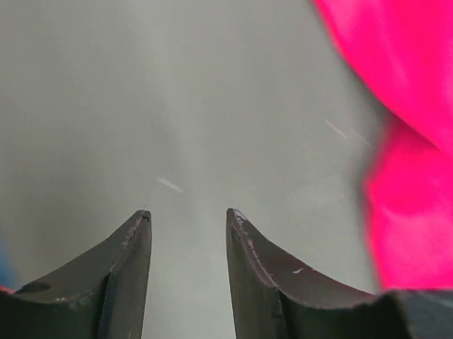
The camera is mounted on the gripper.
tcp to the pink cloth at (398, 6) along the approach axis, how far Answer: 0.170 meters
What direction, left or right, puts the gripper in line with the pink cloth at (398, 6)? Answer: right
